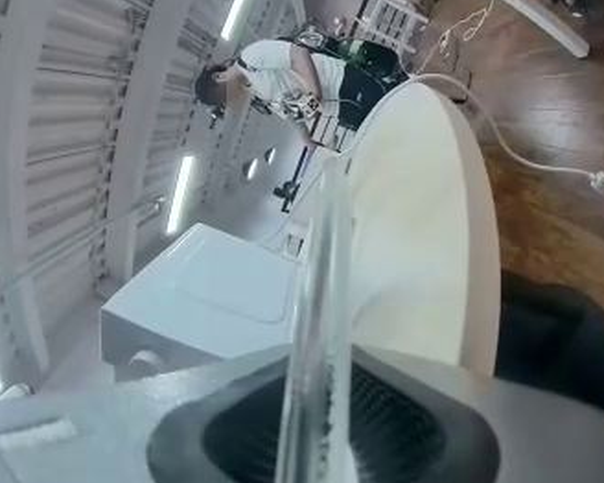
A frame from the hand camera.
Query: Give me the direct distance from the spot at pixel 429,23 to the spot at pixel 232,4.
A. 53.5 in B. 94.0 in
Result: B
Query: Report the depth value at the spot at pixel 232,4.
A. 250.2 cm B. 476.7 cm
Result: A
